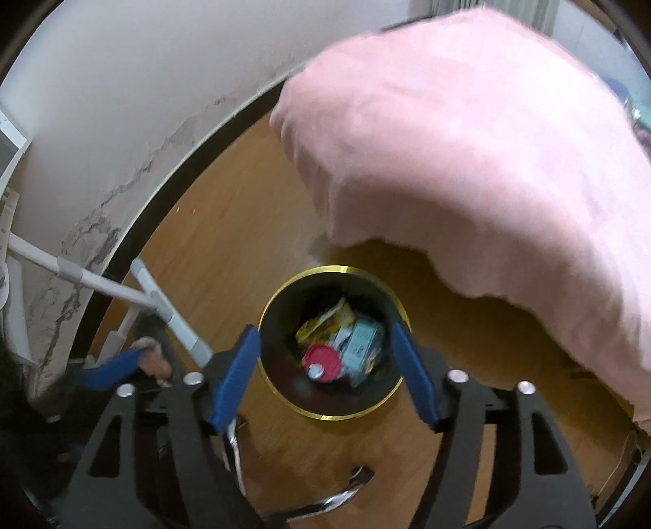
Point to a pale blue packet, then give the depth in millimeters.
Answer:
(362, 344), 508 millimeters

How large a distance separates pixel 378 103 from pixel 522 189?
8.58 inches

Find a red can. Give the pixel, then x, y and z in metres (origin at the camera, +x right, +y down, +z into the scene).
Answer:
(324, 362), at (-0.008, 0.208, 0.519)

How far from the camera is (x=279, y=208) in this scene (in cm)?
74.2

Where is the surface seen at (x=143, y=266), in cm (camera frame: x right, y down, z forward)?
(-66.7, -0.4, 72.5)

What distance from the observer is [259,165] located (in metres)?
0.816

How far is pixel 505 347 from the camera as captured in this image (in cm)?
53.8

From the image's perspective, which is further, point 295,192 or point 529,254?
point 295,192

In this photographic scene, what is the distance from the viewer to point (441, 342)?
0.571 metres

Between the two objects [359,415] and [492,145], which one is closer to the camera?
[492,145]

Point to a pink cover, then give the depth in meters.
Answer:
(488, 162), 0.228 meters

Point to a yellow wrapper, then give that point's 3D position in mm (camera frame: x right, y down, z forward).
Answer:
(326,322), at (-3, 118, 531)

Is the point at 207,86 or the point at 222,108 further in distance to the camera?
the point at 222,108

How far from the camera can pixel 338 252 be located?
0.676 meters

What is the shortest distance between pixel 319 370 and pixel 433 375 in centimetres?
47.3

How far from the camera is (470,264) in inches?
12.16

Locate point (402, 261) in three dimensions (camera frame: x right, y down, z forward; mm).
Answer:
(201, -16, 650)

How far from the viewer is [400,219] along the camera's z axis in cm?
33.2

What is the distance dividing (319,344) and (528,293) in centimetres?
42.8

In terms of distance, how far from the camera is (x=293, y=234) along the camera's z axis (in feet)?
2.316

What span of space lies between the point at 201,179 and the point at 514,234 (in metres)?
0.978
